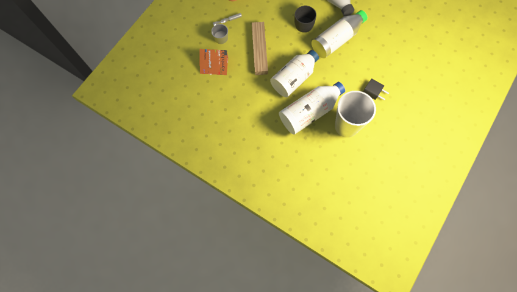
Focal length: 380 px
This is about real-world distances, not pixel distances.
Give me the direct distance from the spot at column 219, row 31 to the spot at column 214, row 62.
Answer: 9.7 centimeters
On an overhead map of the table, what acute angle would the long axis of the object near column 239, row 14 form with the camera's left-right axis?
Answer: 22 deg
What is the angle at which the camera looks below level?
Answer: 72 deg
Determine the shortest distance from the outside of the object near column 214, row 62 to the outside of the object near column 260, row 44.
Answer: 6.5 centimeters
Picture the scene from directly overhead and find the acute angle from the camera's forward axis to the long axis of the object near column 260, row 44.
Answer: 1 deg
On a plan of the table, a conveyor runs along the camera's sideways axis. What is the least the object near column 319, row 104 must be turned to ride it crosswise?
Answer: 59 deg
